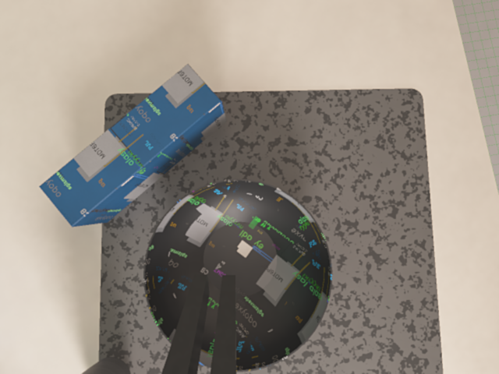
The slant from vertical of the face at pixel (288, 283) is 53 deg.
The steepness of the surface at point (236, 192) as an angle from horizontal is 54 deg.
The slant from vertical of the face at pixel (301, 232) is 40 deg.
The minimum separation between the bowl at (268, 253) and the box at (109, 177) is 4 centimetres.
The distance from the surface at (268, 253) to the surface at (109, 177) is 16 centimetres.
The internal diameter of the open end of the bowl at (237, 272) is 15 centimetres.
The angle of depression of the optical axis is 86 deg.
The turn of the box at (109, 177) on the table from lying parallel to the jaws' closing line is 42 deg.
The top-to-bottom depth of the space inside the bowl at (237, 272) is 5 centimetres.
